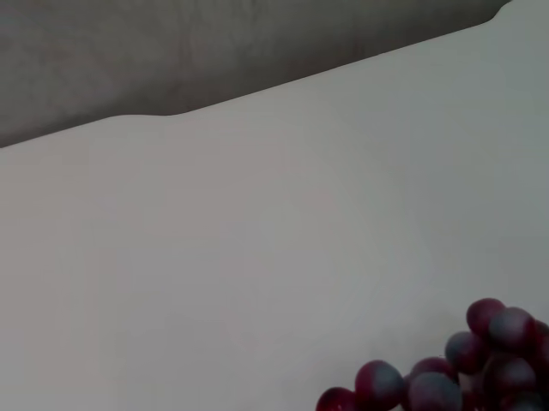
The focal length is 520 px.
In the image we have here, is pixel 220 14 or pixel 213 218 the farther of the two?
pixel 220 14

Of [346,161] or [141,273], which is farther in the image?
[346,161]

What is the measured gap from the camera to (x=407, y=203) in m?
0.351

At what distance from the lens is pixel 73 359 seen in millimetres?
286

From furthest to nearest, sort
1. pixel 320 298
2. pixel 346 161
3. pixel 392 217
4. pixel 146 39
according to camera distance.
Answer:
pixel 146 39 → pixel 346 161 → pixel 392 217 → pixel 320 298

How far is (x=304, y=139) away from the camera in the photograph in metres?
0.403

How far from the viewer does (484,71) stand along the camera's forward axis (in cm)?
45.5

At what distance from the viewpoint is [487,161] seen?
0.375 meters

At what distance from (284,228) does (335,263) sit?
0.144 feet

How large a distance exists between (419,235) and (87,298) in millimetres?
207

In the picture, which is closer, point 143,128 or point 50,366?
point 50,366

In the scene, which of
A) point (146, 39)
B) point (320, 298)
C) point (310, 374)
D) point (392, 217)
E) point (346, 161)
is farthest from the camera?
point (146, 39)

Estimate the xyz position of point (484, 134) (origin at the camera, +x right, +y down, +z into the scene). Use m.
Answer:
(0.162, -0.056, 0.397)

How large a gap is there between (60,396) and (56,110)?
0.823 ft

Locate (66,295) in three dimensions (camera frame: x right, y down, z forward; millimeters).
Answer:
(-122, 53, 319)

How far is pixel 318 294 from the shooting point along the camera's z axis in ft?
0.999

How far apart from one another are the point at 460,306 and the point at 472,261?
0.035 meters

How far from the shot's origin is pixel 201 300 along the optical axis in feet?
1.008

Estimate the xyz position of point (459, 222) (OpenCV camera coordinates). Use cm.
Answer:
(12.2, 0.9, 33.7)

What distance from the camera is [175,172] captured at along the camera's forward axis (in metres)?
0.387

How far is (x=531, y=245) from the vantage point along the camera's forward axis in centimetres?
32.0

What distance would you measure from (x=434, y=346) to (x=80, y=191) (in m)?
0.261

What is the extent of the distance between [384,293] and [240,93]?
264 mm
